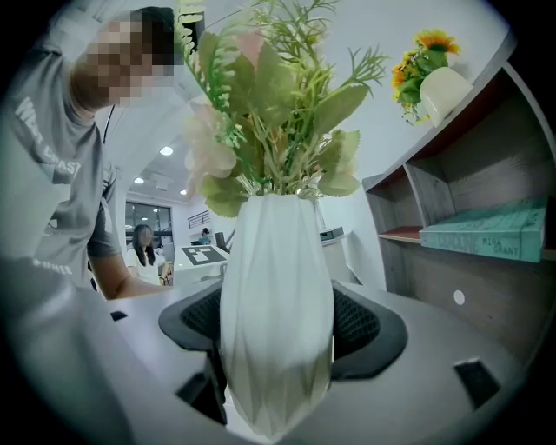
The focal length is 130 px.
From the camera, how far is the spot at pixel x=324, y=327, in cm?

6.8 cm

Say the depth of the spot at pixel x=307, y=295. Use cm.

7.3 cm

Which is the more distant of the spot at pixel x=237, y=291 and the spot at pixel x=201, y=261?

The spot at pixel x=201, y=261

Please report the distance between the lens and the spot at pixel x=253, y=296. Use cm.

7.0 cm

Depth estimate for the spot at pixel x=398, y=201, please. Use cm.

41.2 cm

